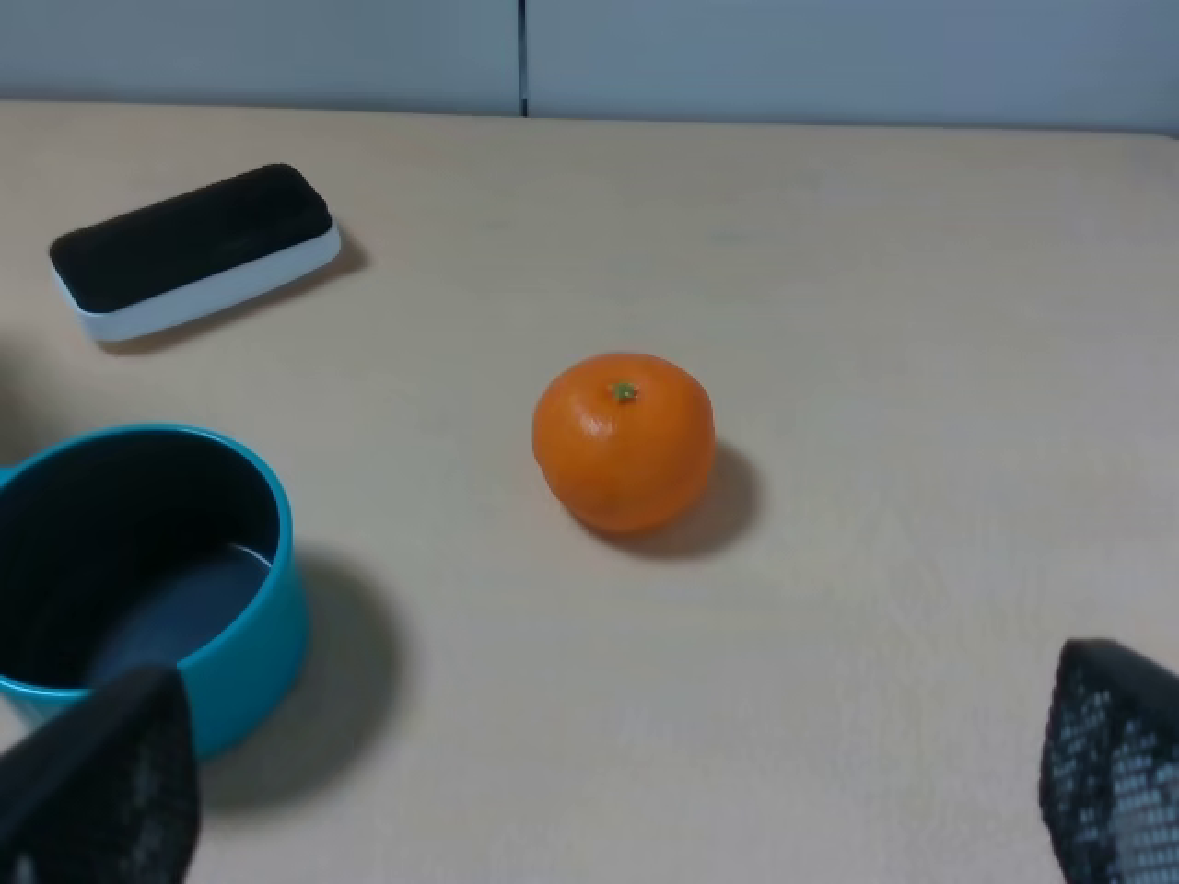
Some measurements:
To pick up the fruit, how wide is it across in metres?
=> 0.066 meters
